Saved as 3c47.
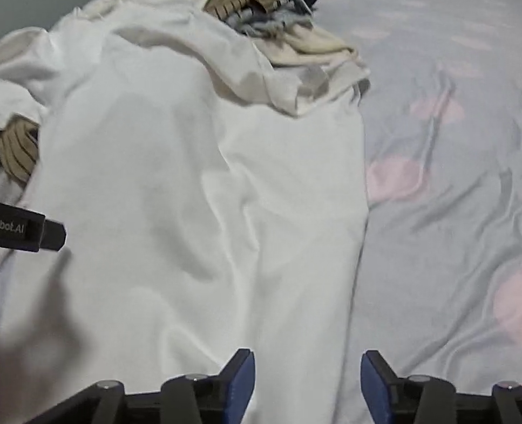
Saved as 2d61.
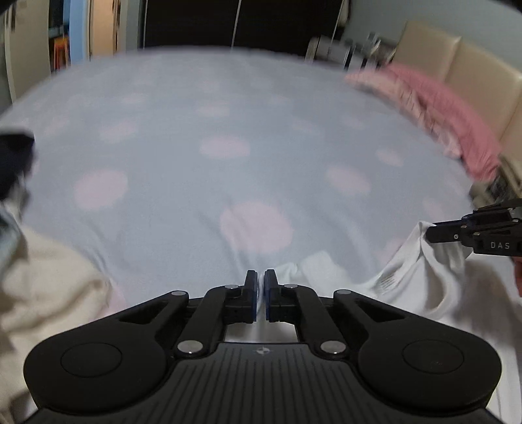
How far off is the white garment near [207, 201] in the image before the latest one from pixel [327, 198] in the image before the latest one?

9.1 centimeters

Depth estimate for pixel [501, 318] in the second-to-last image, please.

20.2 centimeters

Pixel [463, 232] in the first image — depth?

25.6 centimeters

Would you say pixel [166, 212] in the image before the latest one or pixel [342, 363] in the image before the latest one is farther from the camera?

pixel [166, 212] in the image before the latest one

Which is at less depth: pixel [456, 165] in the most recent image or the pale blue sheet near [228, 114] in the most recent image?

the pale blue sheet near [228, 114] in the most recent image

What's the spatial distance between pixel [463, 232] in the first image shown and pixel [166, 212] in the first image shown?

21.2 centimeters

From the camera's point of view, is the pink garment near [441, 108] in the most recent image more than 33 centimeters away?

yes

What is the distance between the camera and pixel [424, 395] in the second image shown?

3.5 centimeters

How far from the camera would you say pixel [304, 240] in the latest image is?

24.1 centimeters

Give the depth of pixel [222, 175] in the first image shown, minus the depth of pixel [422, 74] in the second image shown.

-40.6 centimeters

